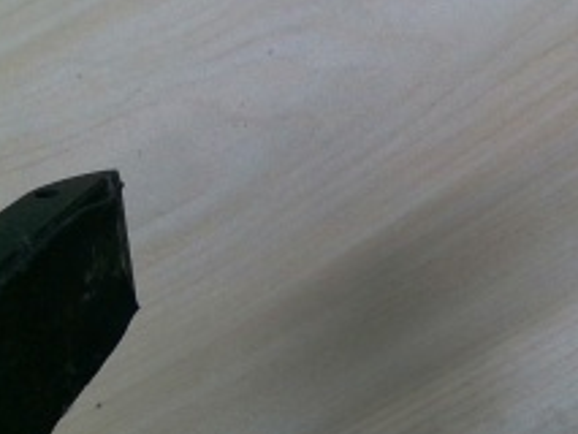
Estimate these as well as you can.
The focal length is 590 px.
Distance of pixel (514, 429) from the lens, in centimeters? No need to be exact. The depth is 14 centimeters.
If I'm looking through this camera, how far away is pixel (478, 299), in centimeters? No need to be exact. Pixel (478, 299) sits about 14 centimeters away.
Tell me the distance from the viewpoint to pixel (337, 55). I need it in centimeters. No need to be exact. 15 centimeters, roughly.
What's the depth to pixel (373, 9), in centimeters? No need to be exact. The camera is 15 centimeters from pixel (373, 9).
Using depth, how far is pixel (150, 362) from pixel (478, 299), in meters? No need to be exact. 0.08 meters
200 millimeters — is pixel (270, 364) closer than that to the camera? Yes
